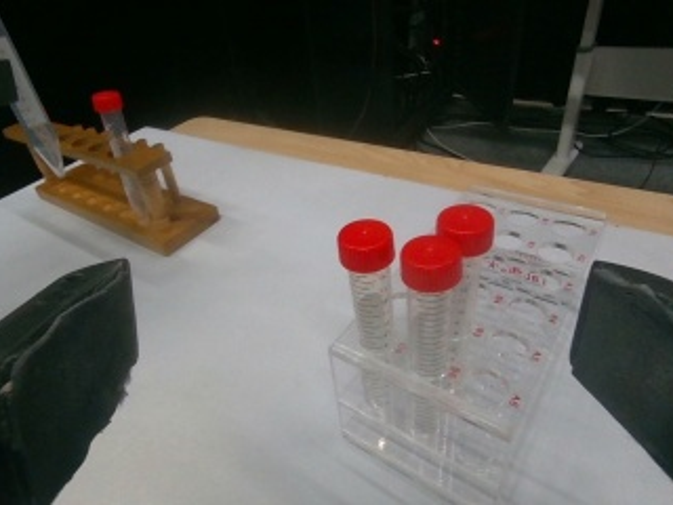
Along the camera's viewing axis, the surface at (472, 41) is 71.3 inches out.
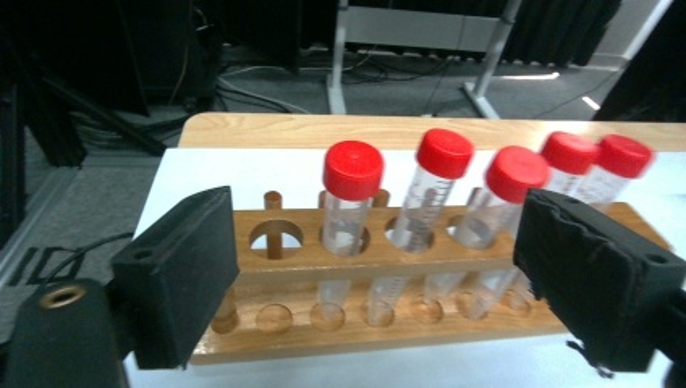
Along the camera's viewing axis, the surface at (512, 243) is 6.5 inches out.
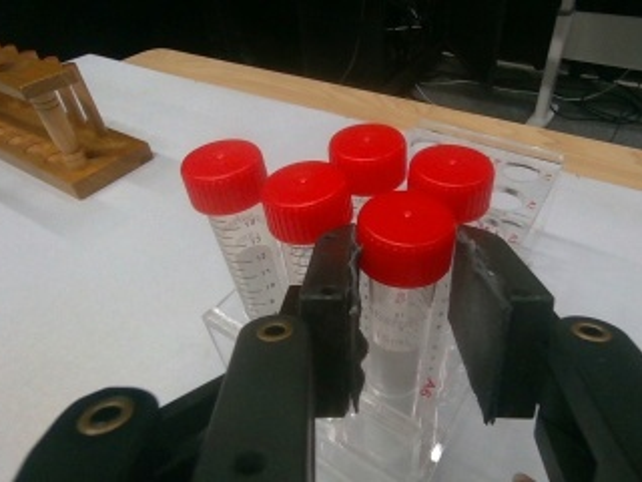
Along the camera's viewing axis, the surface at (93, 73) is 21.2 inches out.
